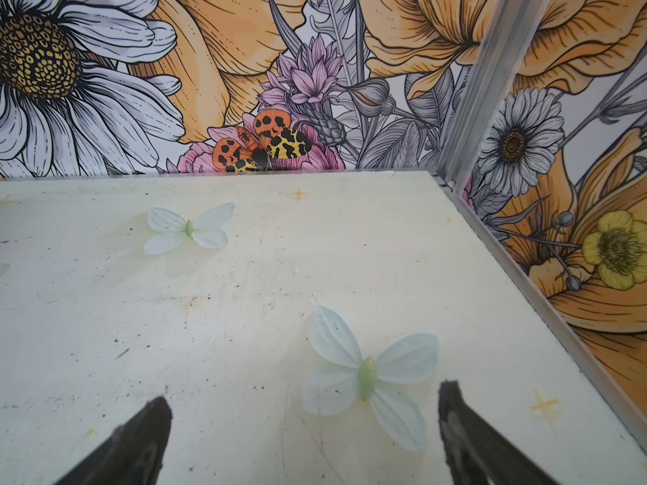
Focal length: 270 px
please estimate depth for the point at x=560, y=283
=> 31.6 cm.
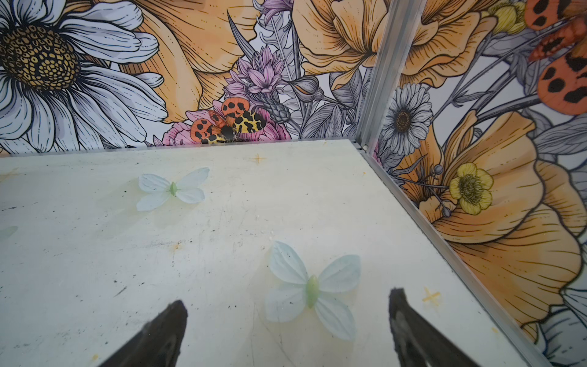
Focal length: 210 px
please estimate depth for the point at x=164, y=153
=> 37.1 cm.
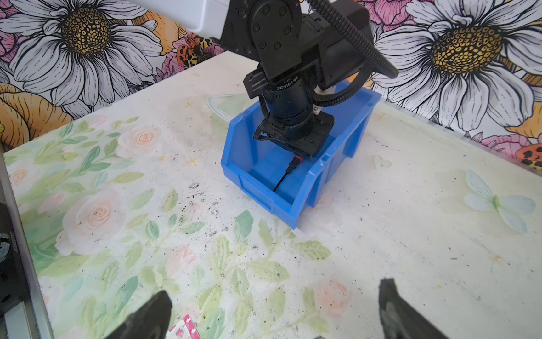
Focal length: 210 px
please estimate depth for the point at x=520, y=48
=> 34.9 cm.
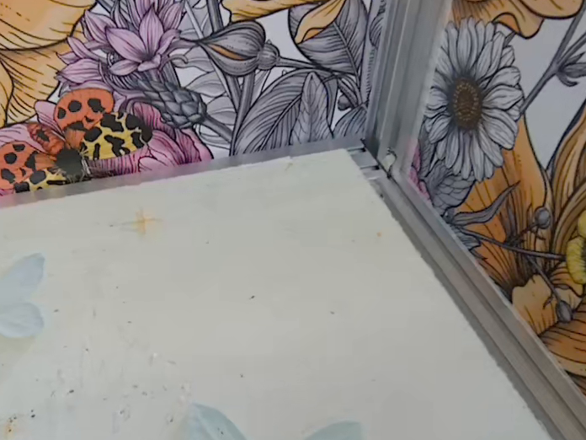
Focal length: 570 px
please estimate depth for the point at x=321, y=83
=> 56.2 cm.
